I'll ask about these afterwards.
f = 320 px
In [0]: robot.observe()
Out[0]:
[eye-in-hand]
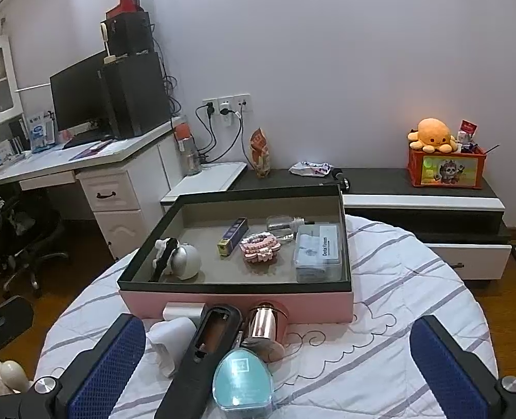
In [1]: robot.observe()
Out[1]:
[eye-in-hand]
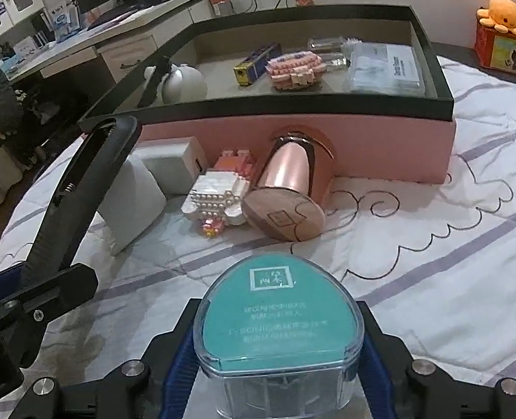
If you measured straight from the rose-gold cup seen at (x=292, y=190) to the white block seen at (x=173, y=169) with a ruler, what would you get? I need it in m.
0.09 metres
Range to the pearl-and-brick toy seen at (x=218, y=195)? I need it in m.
0.18 metres
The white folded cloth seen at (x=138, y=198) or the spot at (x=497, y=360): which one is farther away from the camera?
the white folded cloth seen at (x=138, y=198)
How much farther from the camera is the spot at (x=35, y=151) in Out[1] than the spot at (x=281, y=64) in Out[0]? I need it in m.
0.24 metres
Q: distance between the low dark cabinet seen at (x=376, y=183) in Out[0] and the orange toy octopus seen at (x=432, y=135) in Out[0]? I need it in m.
0.32 metres
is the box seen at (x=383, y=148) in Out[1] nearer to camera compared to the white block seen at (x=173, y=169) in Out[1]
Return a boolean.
true
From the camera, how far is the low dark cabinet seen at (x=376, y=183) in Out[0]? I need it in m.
1.29 metres
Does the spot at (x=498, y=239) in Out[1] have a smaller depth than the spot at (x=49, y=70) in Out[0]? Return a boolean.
true
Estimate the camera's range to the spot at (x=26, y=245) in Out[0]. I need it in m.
1.56 metres
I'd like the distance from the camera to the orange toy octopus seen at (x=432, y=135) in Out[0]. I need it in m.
1.11 metres
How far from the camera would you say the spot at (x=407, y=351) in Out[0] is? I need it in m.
0.27 metres
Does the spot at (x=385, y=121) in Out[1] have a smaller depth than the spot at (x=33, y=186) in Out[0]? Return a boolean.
true
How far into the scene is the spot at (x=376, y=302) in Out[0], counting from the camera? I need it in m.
0.34 metres
